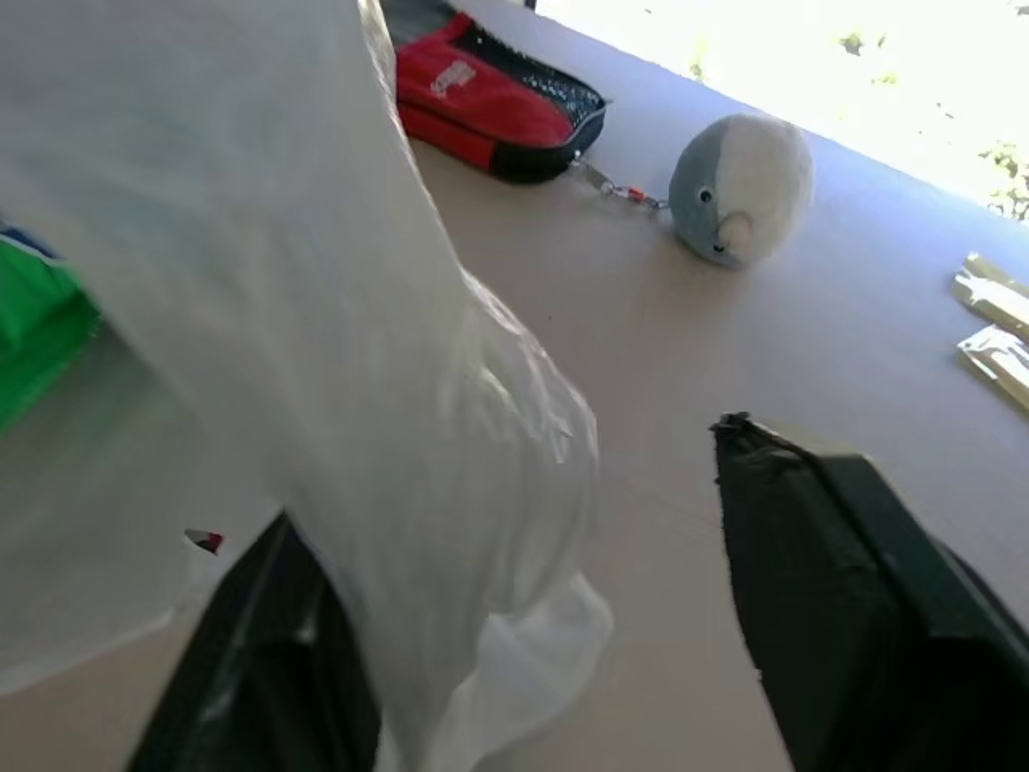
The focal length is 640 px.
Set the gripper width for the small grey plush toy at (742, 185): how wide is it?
7.3 cm.
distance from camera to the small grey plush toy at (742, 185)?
32.6 cm.
